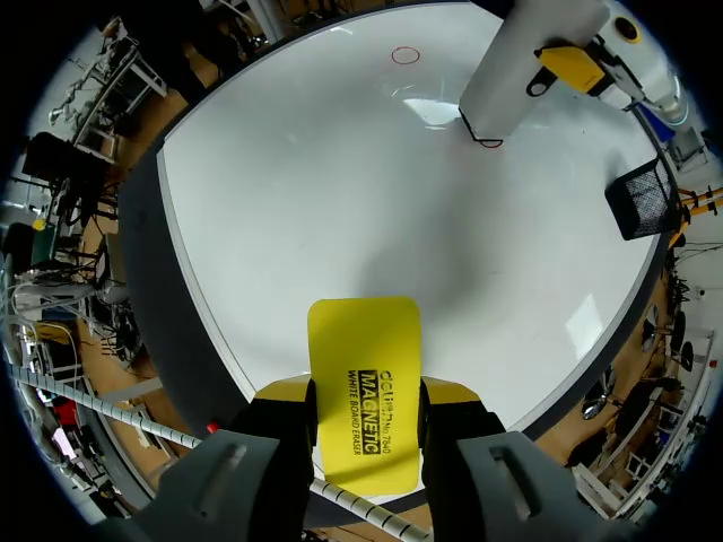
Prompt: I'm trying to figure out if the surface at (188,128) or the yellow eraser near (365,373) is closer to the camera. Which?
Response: The yellow eraser near (365,373).

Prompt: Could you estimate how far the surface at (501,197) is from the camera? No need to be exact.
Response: 184mm.

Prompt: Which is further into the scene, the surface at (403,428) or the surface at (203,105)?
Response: The surface at (203,105).

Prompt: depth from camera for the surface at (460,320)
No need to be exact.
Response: 183mm.

